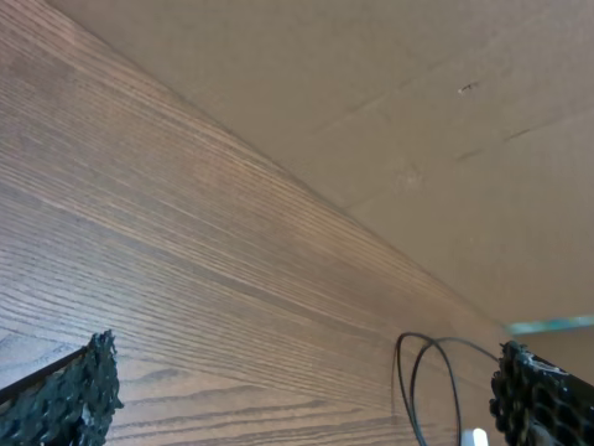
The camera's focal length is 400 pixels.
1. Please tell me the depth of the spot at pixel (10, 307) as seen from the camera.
The spot at pixel (10, 307) sits about 257 mm away.
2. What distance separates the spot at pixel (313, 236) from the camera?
Estimated at 512 mm.
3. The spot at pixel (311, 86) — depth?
I'd estimate 396 mm.
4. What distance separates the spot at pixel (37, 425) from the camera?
That's 71 mm.
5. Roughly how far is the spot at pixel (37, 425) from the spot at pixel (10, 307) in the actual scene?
Roughly 229 mm in a straight line.
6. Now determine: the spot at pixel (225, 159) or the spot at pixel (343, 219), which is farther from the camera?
The spot at pixel (343, 219) is the farther one.
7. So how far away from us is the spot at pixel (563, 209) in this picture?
The camera is 549 mm from the spot at pixel (563, 209).
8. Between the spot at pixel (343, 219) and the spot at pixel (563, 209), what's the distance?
Roughly 311 mm in a straight line.
